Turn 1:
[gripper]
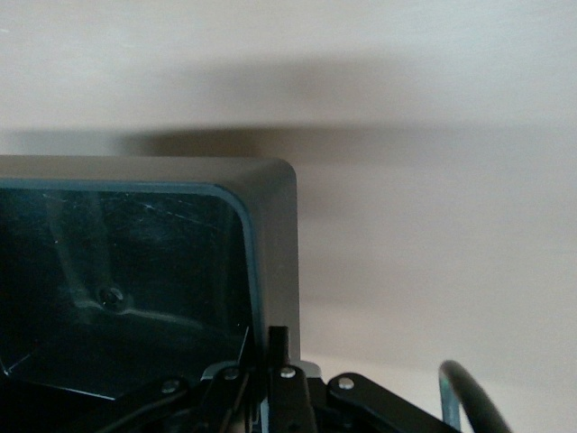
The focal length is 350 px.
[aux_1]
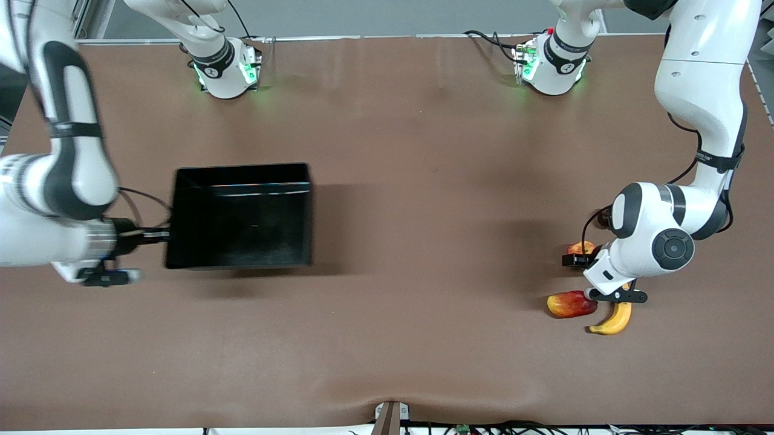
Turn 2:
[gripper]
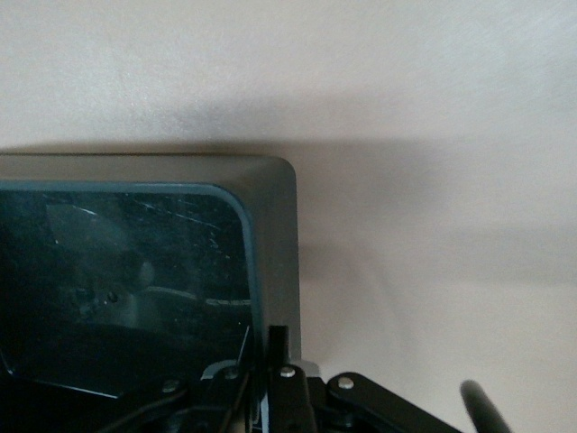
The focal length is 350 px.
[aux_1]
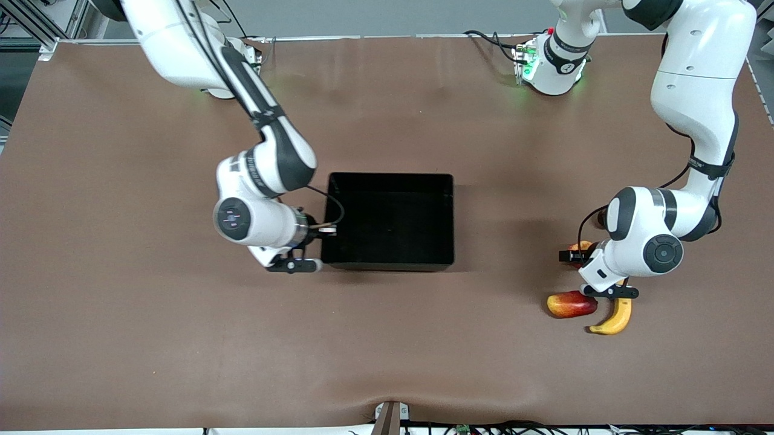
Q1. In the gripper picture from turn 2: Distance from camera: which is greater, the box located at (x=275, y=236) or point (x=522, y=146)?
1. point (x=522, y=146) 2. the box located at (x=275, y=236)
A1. 1

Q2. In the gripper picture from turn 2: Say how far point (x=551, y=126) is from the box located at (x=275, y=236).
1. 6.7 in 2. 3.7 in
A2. 1

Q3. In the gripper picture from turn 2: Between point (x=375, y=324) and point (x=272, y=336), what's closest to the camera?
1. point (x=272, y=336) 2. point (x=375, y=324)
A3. 1

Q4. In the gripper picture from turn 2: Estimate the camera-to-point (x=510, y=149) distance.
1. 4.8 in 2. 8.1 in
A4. 2

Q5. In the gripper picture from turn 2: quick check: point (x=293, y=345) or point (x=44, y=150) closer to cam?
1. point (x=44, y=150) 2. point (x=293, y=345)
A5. 2

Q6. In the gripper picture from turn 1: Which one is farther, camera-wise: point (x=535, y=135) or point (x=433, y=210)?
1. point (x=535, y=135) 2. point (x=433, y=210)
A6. 2

